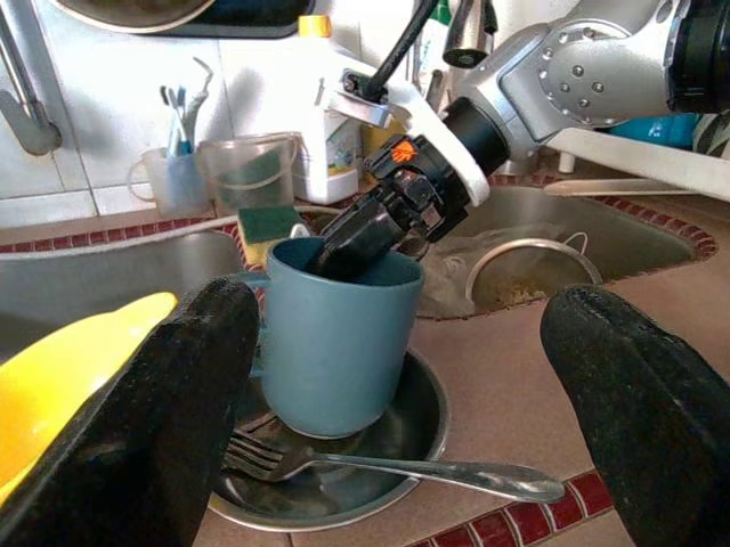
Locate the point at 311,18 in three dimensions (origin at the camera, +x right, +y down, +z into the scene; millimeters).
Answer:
(-67, -299, 540)

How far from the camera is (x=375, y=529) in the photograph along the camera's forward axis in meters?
0.21

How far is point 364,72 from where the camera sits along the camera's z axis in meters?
0.23

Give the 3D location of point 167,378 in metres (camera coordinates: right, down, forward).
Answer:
(-0.029, 0.015, 0.065)

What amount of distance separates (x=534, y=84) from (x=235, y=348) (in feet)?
0.71

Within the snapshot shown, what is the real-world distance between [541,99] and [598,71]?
3.6cm

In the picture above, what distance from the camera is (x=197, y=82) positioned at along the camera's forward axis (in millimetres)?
513

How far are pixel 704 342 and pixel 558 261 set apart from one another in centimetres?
30.1

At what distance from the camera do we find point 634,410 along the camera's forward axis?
72 millimetres

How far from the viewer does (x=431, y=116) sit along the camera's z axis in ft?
0.79

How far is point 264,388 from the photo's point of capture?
0.840ft

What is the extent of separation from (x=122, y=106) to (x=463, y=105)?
48.0 centimetres

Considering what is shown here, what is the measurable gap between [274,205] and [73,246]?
233mm

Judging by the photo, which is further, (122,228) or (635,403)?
(122,228)

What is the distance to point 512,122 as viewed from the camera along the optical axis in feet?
0.82

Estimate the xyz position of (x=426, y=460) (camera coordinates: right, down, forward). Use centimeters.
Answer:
(2.7, 8.9, 21.4)

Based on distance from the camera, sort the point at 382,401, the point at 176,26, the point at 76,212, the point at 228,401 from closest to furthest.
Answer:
the point at 228,401, the point at 382,401, the point at 176,26, the point at 76,212

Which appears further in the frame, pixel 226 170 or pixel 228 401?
pixel 226 170

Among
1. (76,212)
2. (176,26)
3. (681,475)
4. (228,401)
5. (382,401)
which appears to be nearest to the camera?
(681,475)

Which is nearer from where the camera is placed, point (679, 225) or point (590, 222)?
point (679, 225)

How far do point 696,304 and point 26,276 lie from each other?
668 millimetres

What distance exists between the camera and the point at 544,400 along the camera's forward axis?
0.28m

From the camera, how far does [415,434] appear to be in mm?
243
